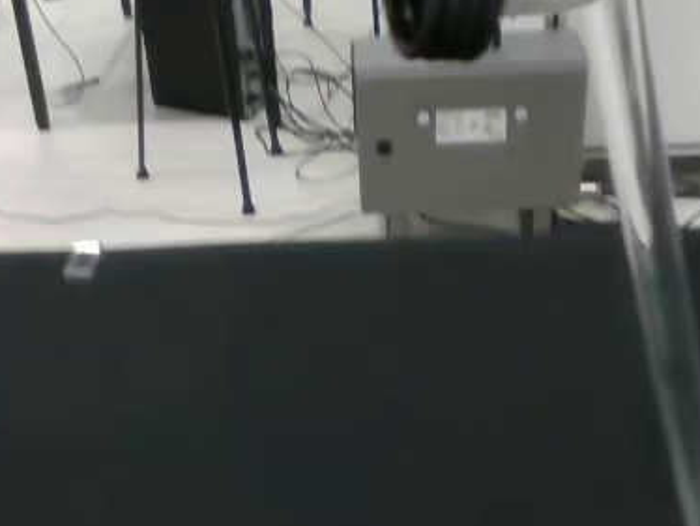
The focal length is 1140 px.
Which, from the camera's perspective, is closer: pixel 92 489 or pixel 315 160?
pixel 92 489

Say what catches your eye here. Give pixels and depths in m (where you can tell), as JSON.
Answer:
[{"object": "rod", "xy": [680, 371]}, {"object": "grey box", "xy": [466, 128], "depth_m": 2.215}]

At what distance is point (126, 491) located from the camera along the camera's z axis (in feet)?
1.863

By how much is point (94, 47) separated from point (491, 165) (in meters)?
1.762

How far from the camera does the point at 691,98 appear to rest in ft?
8.219

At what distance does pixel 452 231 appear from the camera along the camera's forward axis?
96.43 inches

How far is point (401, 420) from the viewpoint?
24.06 inches

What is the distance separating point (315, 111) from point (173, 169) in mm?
473

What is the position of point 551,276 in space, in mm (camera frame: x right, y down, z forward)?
(131, 9, 741)

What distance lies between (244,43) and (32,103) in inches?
22.42

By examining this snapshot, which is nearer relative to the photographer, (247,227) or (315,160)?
(247,227)

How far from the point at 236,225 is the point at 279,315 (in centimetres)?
180.6

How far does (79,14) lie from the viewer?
390.1 centimetres

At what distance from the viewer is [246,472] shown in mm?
577

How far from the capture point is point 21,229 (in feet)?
8.290

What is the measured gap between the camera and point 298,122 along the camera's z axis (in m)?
3.008

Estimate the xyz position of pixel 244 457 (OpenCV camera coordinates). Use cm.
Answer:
(-5.5, 10.1, 58.8)

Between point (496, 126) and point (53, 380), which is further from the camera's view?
point (496, 126)
